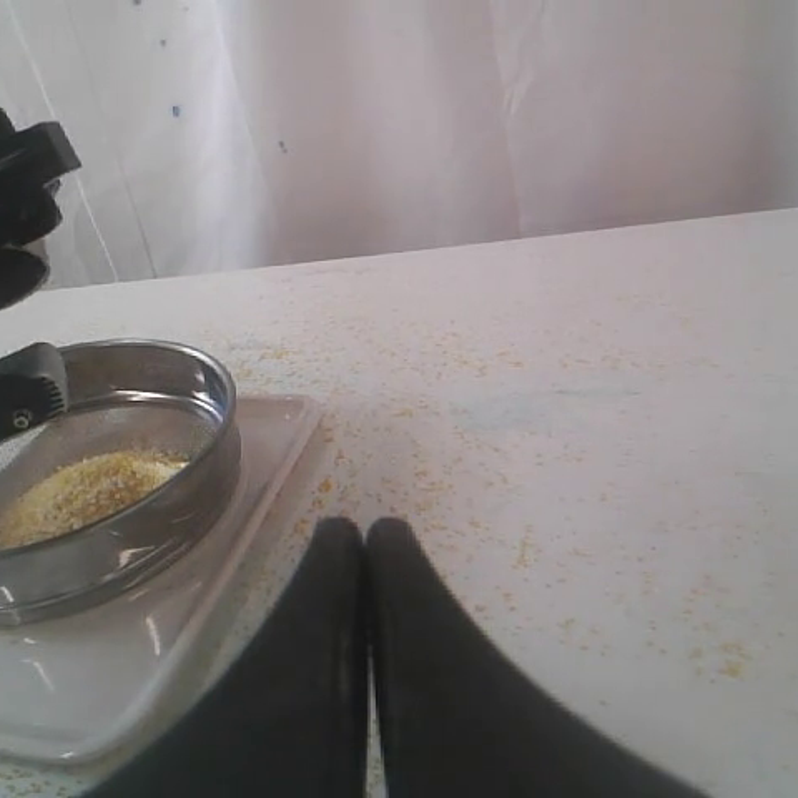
[request] how far left or right do the fingers have to go to be in line with the sieve seen at (135, 384)
1) left by 13.7 cm 2) right by 13.7 cm
[reply] 1
[request] Determine the axial distance between the fingertips and the white tray seen at (67, 682).
1) 10.7 cm 2) 18.7 cm
[reply] 2
[request] The gripper needs to line up with the white tray seen at (67, 682); what side-to-side move does that take?
1) left by 12.0 cm 2) right by 12.0 cm
[reply] 1
[request] How far is the sieve seen at (135, 384) beyond where the jaws currently end, along the gripper axis?
1) 40.7 cm 2) 87.2 cm 3) 127.6 cm 4) 59.6 cm
[reply] 1
[request] In the image seen by the wrist camera, must the arm shift upward or downward to aim at the white tray seen at (67, 682)?
1) up 2) down
[reply] 2
